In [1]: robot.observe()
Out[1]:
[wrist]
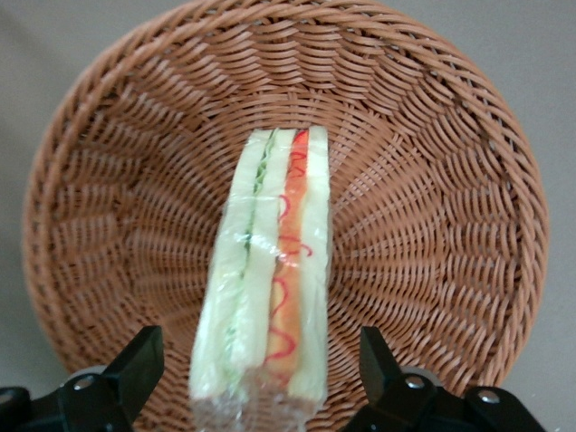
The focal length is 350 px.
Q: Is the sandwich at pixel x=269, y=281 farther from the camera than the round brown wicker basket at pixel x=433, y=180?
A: No
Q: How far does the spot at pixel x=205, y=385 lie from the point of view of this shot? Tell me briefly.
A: 0.121 m, roughly.
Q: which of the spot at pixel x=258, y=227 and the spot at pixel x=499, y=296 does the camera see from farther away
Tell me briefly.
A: The spot at pixel x=499, y=296 is further.
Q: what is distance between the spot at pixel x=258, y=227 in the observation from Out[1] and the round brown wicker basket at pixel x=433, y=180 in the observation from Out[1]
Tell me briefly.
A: Just about 0.127 m.
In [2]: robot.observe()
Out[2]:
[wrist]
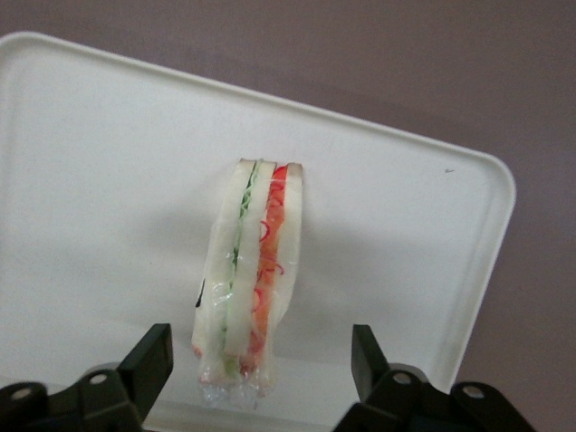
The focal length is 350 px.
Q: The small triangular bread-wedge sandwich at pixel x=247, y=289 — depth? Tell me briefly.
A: About 0.190 m from the camera.
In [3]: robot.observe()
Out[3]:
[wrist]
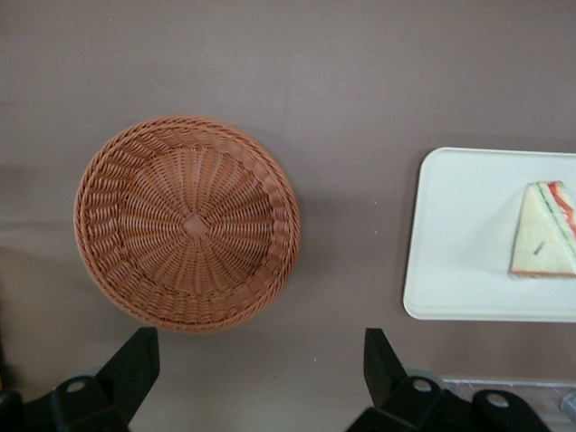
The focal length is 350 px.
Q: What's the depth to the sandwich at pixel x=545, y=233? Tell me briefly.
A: About 0.478 m from the camera.
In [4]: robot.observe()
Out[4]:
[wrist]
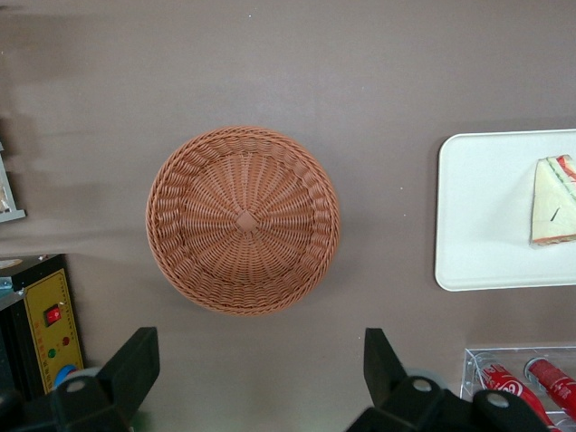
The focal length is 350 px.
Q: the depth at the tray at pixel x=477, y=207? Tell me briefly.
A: Looks like 0.584 m.
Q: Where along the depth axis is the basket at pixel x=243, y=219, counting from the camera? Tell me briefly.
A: 0.576 m from the camera.
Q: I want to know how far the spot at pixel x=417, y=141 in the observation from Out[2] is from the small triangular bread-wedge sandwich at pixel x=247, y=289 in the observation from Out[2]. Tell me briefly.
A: 0.166 m
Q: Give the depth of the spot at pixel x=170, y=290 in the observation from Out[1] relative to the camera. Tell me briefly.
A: I'd estimate 0.246 m.
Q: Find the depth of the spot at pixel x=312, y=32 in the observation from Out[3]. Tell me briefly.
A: Close to 0.460 m.
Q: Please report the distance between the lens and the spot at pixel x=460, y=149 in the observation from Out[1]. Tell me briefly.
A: It's roughly 0.199 m from the lens.
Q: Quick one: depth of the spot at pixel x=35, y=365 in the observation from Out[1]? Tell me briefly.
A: 0.283 m, roughly.
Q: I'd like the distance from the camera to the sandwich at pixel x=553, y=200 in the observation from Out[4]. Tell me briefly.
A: I'd say 0.545 m.
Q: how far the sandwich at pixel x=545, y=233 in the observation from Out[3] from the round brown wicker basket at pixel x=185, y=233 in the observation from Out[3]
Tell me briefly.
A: About 0.503 m apart.
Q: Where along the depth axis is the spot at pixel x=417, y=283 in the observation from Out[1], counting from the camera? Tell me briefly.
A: Estimated at 0.239 m.
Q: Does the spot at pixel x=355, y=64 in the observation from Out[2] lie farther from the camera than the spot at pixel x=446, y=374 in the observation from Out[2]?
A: No
